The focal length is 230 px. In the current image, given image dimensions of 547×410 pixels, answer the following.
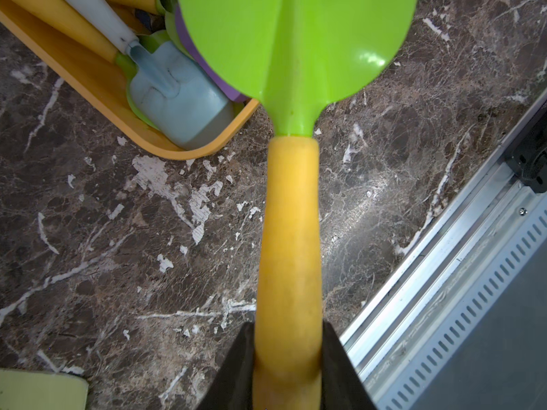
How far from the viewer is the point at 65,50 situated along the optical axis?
196 millimetres

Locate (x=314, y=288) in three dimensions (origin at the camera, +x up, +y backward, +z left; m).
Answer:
(-0.023, -0.066, -0.012)

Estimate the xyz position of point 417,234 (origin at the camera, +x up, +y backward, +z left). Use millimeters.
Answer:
(-34, -271, -177)

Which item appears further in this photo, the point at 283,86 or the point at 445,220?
the point at 445,220

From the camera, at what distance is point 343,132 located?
259 millimetres

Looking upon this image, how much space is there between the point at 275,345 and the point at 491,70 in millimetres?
391

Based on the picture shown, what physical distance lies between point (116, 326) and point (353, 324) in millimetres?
262

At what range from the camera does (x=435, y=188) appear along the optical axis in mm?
270

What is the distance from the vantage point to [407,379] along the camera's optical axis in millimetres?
276

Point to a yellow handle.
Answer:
(292,230)

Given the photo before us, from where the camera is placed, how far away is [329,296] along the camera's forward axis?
26.6cm

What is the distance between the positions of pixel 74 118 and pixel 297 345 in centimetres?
29.5

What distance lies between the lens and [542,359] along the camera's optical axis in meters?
0.287

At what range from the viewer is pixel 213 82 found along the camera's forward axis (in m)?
0.214

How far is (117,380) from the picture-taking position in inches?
10.03

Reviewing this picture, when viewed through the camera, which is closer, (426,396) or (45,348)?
(45,348)

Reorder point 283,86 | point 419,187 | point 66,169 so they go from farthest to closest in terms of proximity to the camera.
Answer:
point 419,187
point 66,169
point 283,86

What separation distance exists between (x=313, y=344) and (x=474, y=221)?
319 millimetres
